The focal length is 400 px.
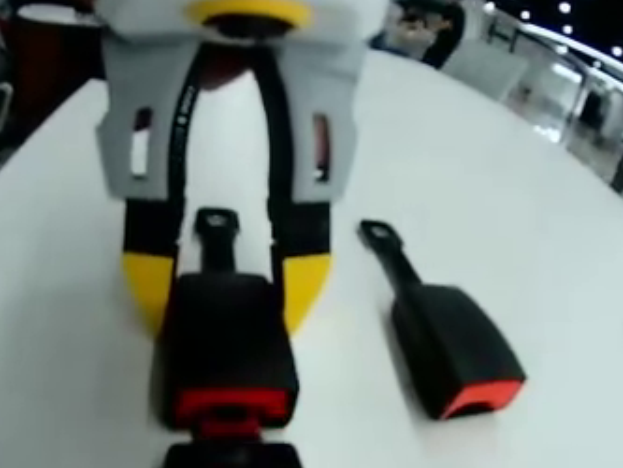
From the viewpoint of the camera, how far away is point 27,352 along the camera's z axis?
0.455ft

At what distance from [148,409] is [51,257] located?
0.12 metres

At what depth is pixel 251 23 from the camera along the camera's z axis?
0.09 metres

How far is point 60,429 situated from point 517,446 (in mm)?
215

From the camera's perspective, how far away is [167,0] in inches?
3.00

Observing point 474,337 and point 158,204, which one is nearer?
point 158,204

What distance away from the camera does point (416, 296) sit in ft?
0.64

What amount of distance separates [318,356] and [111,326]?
3.94 inches

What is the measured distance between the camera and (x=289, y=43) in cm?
12.5

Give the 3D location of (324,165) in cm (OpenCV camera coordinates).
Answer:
(0.6, -2.6, 14.8)

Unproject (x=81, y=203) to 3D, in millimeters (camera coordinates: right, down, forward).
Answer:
(-158, -29, 244)

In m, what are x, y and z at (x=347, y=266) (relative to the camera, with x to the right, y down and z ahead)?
(0.022, 0.019, 0.241)

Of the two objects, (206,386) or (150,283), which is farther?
(150,283)

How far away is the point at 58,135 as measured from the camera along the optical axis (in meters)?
0.34

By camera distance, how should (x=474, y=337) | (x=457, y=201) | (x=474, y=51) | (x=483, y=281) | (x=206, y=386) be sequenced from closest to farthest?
(x=206, y=386), (x=474, y=337), (x=483, y=281), (x=457, y=201), (x=474, y=51)

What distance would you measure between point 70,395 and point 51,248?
110 millimetres

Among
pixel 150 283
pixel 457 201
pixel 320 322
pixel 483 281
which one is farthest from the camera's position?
pixel 457 201

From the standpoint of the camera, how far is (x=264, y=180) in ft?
1.02

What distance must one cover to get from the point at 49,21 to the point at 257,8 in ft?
3.63

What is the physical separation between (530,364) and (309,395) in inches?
6.01

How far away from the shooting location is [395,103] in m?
0.68

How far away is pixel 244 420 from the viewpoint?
12.4cm

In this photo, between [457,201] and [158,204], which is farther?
[457,201]
